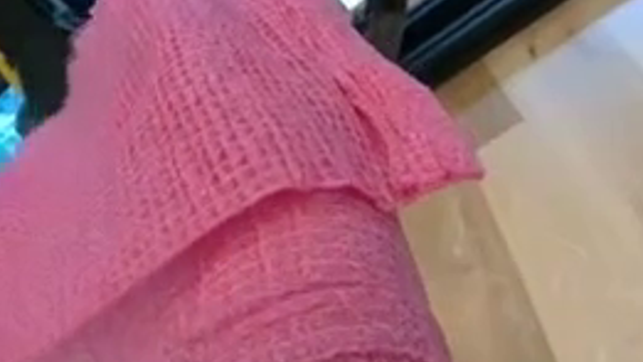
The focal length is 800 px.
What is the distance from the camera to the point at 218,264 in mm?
97

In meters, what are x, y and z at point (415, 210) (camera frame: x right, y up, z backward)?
(0.049, -0.018, -0.461)

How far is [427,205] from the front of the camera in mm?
458

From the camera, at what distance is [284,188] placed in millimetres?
101

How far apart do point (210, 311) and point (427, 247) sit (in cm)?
34.8

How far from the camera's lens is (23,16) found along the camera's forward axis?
1.589 feet

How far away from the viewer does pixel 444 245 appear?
0.426 metres

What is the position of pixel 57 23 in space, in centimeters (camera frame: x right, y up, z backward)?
(-16.9, 10.1, -50.0)

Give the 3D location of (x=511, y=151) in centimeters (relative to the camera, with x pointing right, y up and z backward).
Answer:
(9.5, 1.4, -44.6)

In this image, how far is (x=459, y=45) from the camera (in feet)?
1.706

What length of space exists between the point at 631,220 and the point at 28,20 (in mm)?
354

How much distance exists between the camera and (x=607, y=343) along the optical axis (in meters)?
0.331

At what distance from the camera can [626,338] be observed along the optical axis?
1.071 ft

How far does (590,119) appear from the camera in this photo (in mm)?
428
